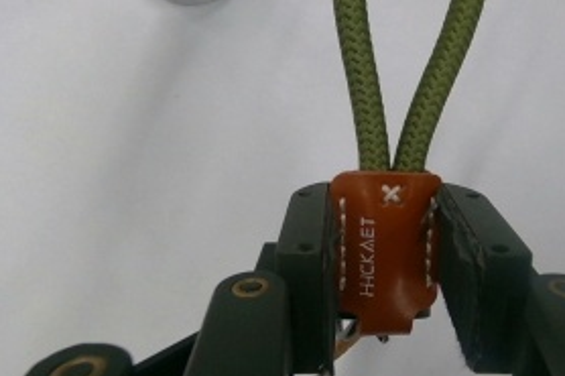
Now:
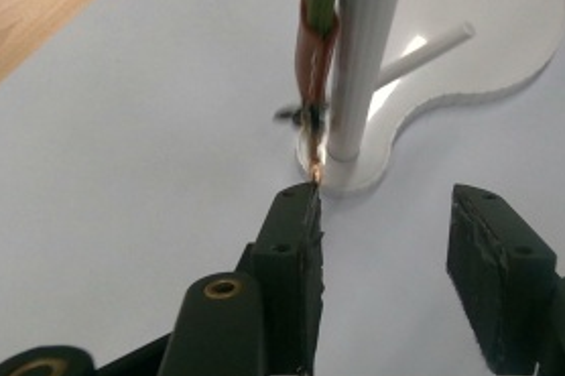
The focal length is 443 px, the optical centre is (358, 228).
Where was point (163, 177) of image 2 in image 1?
out of view
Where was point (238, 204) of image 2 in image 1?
[80, 27]
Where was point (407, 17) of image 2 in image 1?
out of view
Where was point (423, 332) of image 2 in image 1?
[302, 144]
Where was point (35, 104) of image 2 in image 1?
out of view
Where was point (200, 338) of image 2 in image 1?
on the gripper
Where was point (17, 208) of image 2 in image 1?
out of view
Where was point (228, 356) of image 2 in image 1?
on the gripper
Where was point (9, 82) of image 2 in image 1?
out of view
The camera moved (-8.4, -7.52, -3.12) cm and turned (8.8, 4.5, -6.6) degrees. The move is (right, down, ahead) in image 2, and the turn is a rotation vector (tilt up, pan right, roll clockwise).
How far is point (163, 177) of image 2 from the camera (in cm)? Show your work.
In image 1: out of view, so can't triangulate
Depth by eye ≈ 26.9 cm
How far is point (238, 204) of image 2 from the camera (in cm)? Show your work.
In image 1: (80, 27)
Lens distortion: small
Without the rotation = (80, 27) rotated by (-8.8, -4.5, 6.6) degrees = (70, 65)
Parallax in x = 70 - 238 = -168 px
Pixels from centre = 70 - 358 = -288 px
Depth = (focal length * move right - pixels from centre * move ahead) / parallax = (443 * (-8.4) - (-288) * (-3.12)) / (-168) = (-3721.2 - 898.56) / (-168) = -4619.76 / (-168) = 27.5 cm
